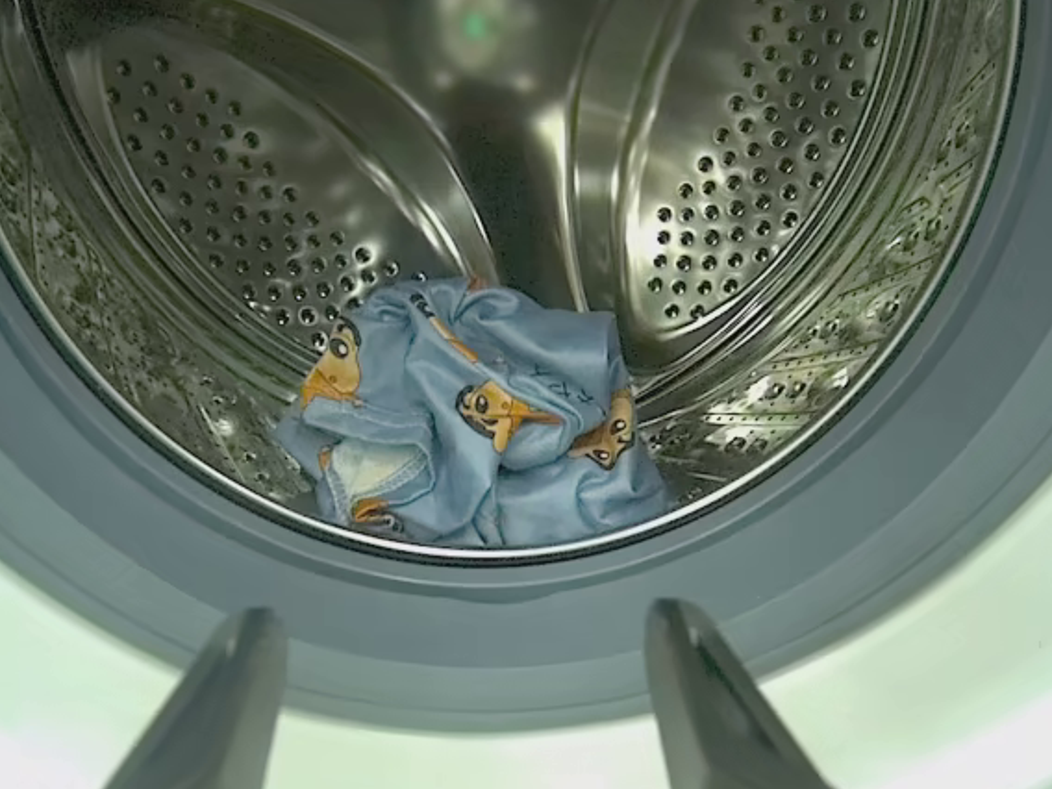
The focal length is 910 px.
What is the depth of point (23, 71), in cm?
47.4
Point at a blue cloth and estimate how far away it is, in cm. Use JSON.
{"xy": [456, 430], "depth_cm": 34.9}
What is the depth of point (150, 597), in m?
0.254
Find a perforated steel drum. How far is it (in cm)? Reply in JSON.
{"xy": [588, 63], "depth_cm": 50.9}
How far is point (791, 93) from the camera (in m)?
0.526
